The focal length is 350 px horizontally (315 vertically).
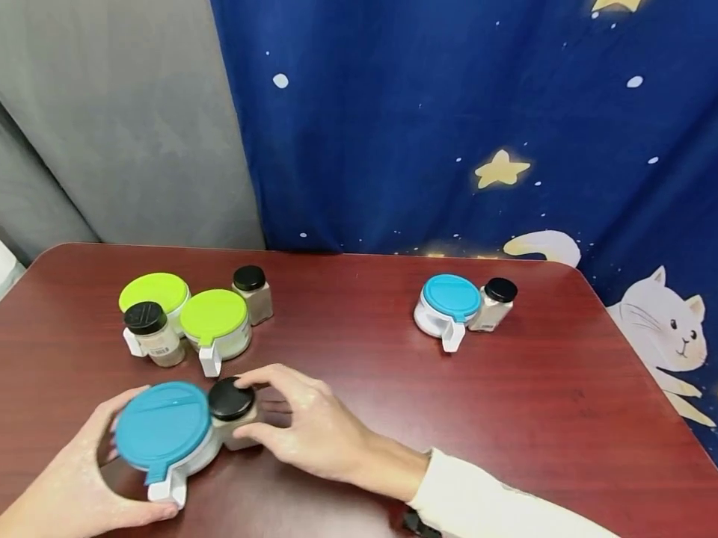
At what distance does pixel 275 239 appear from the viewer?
0.630 metres

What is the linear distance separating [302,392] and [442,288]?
29.8 cm

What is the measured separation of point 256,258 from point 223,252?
2.59 inches

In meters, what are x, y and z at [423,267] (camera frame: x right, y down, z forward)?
(0.121, -0.003, 0.670)

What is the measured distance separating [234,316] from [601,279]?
672mm

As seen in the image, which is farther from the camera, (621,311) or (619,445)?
(621,311)

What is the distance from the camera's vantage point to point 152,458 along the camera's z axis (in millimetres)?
302

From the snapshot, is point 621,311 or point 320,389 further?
point 621,311

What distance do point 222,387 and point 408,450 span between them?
7.29 inches

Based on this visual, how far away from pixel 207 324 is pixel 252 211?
0.227 m

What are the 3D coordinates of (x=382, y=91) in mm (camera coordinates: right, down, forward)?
(29, -241, 434)

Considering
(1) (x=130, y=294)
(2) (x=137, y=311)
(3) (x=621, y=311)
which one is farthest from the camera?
(3) (x=621, y=311)

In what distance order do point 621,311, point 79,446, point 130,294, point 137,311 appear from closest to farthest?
point 79,446
point 137,311
point 130,294
point 621,311

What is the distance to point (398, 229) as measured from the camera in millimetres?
632

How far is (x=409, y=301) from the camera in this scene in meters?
0.603

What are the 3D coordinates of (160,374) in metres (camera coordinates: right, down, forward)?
(-0.269, 0.159, 0.467)

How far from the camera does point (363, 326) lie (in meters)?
0.561

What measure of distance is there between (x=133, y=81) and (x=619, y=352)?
2.648ft

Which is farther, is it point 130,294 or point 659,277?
point 659,277

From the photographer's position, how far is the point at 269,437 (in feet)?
1.031

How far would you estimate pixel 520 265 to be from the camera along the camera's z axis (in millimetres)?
706

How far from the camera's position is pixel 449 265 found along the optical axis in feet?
2.239

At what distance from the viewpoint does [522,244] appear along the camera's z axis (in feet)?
2.260
